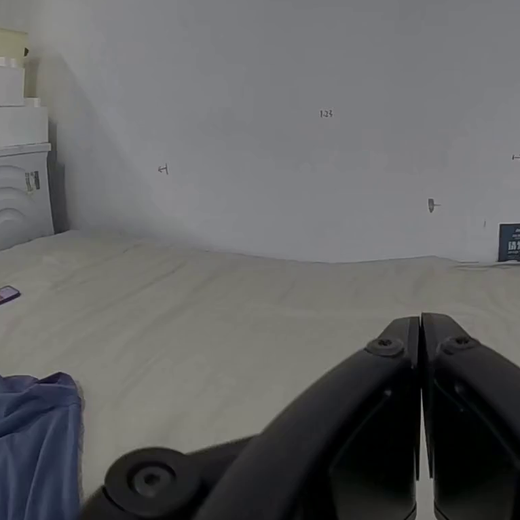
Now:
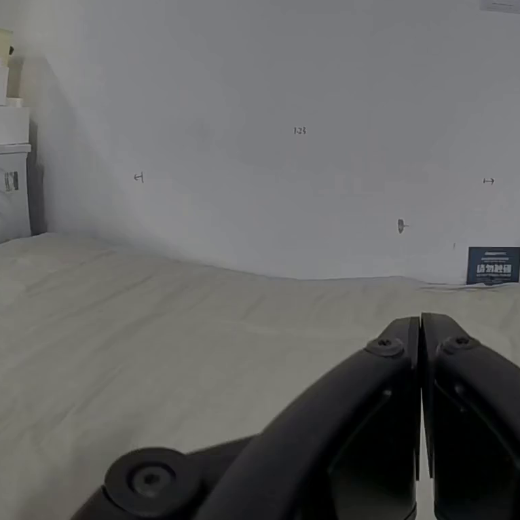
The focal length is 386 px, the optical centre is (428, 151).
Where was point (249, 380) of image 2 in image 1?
[289, 363]
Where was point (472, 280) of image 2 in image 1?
[504, 257]
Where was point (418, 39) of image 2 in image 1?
[441, 18]
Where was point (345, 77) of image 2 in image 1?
[369, 58]
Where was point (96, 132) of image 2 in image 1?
[118, 126]
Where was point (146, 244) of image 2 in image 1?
[173, 235]
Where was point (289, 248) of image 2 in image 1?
[319, 233]
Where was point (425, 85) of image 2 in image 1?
[451, 63]
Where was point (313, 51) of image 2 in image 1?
[336, 34]
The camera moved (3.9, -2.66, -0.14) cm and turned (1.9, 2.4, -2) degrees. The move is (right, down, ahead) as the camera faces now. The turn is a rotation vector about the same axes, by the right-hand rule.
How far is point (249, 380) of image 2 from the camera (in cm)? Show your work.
In image 1: (289, 363)
Lens distortion: too large to triangulate
Depth by eye ≈ 56.3 cm
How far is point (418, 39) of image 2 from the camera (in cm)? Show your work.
In image 1: (441, 18)
Lens distortion: too large to triangulate
Depth by eye ≈ 120.7 cm
